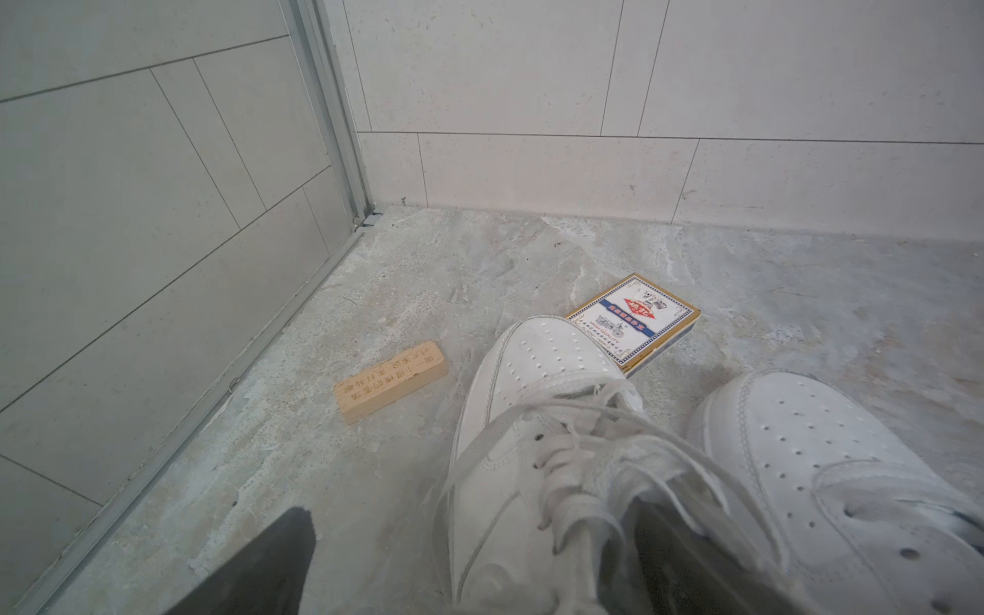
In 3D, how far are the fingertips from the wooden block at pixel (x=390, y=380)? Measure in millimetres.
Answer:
Roughly 147 millimetres
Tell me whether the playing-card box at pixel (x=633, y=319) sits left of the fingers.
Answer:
Nope
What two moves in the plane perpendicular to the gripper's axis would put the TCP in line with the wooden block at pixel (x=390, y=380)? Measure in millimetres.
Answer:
Left 58 millimetres, down 47 millimetres
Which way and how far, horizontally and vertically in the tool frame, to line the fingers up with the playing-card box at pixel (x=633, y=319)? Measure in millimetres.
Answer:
Right 115 millimetres, down 24 millimetres
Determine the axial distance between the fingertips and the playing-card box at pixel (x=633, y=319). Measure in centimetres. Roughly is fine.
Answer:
Roughly 16 centimetres
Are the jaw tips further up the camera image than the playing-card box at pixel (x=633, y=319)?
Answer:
Nope
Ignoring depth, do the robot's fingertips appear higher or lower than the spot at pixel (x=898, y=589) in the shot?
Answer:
Higher
